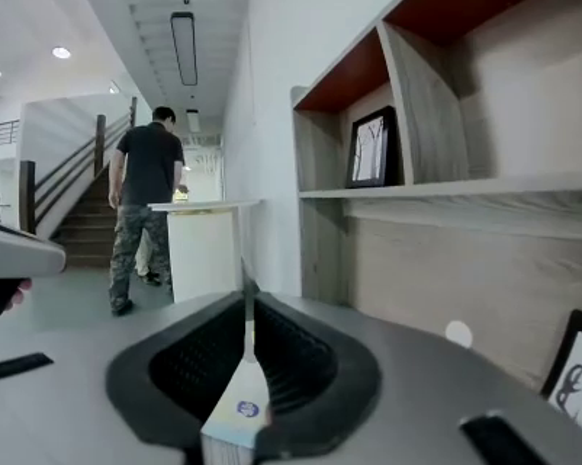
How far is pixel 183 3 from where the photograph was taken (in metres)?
1.139

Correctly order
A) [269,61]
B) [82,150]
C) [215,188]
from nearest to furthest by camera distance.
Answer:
1. [269,61]
2. [82,150]
3. [215,188]

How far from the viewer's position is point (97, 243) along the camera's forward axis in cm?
224.4

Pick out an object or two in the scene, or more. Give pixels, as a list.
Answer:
- pack (234,413)

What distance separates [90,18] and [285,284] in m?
3.786

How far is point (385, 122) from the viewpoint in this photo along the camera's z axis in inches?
14.35

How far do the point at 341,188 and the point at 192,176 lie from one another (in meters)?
5.064

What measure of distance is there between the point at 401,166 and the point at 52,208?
13.087ft

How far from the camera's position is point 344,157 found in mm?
522

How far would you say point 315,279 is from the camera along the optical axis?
545 mm

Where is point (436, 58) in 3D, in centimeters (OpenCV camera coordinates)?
(21.1, -22.1, 22.0)

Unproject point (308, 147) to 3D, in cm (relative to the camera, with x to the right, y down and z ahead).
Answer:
(4.5, -19.8, 49.2)

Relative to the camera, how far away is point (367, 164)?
0.410 meters

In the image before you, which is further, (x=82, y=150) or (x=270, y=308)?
(x=82, y=150)

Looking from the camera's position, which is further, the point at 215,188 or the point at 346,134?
the point at 215,188

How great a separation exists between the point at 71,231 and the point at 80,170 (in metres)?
1.257

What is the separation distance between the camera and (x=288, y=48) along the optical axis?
0.733m

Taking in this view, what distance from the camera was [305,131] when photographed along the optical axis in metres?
0.484
